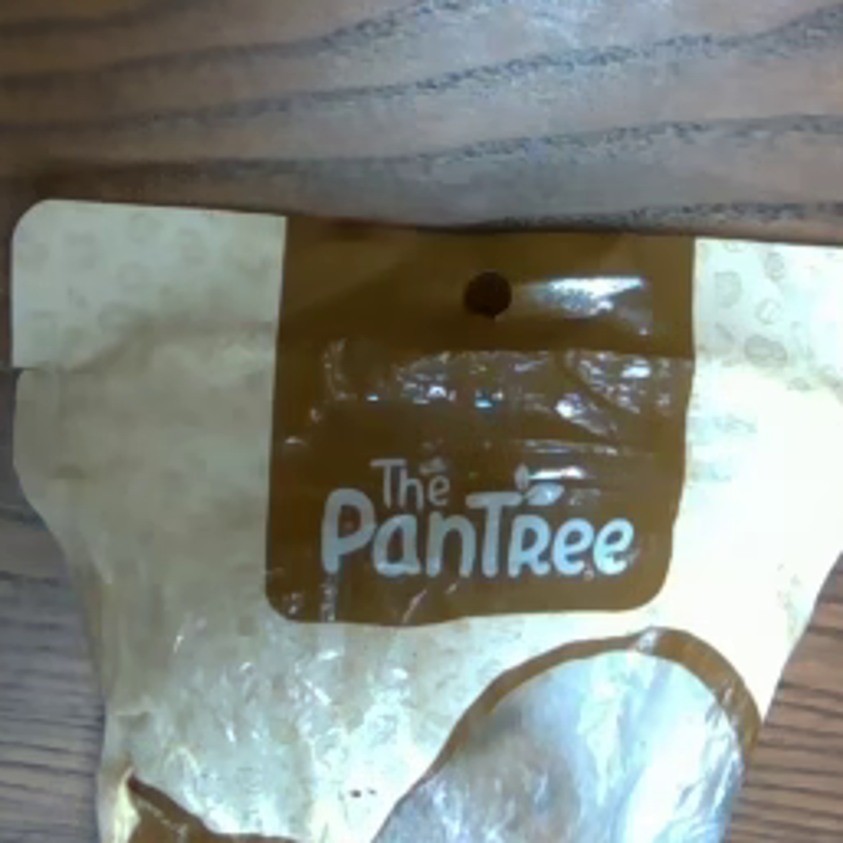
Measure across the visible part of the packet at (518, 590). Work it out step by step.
Physical size ≈ 13.5 cm
Opposite edges: (83, 590), (818, 590)
Size in pixels = 818 - 83 = 735 px
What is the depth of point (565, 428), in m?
0.17
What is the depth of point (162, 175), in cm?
18.1
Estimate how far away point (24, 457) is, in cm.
17.8
